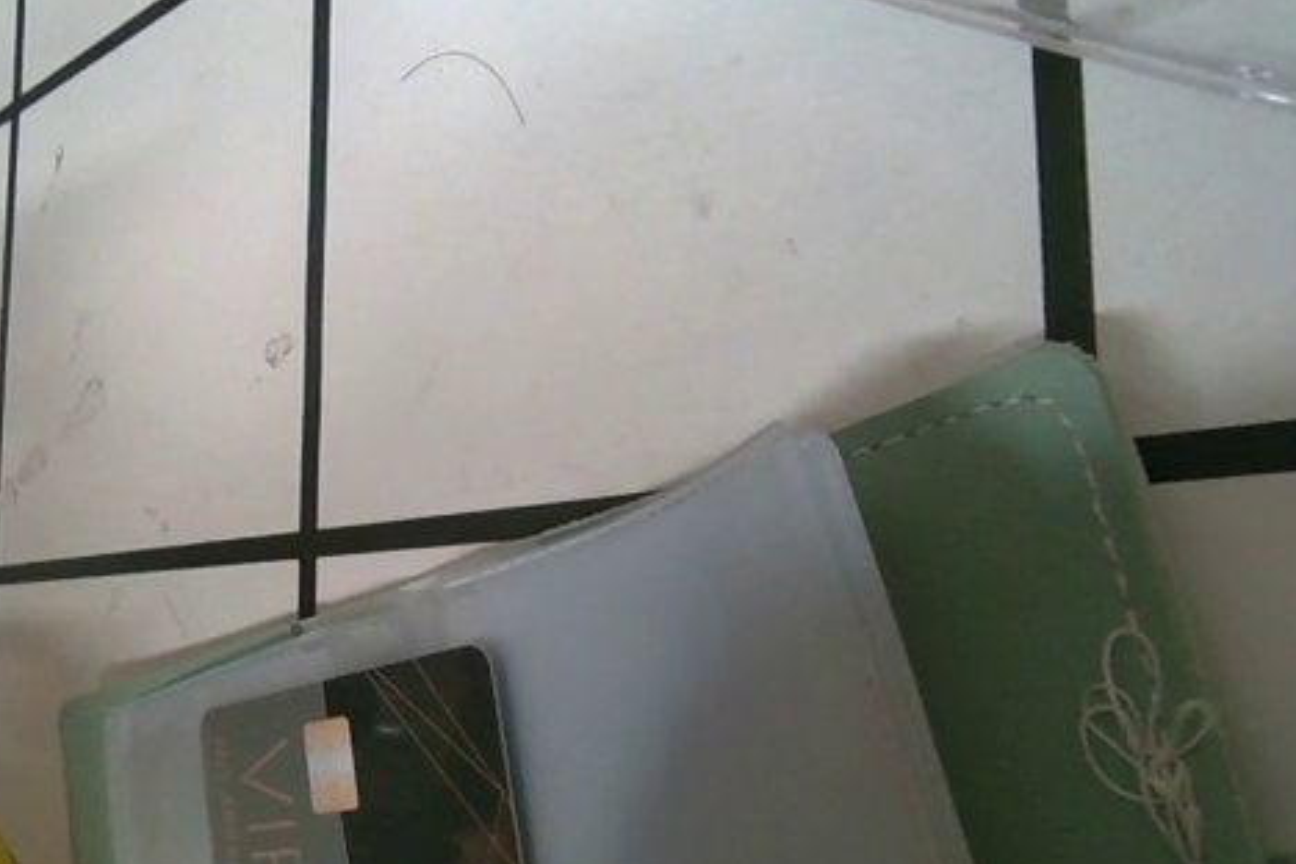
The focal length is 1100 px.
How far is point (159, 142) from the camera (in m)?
0.192
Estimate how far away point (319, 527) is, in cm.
15.5
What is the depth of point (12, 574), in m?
0.216
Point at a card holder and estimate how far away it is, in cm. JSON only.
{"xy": [1014, 632], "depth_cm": 9.3}
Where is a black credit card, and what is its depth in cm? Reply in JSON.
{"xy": [391, 857], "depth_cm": 13.7}
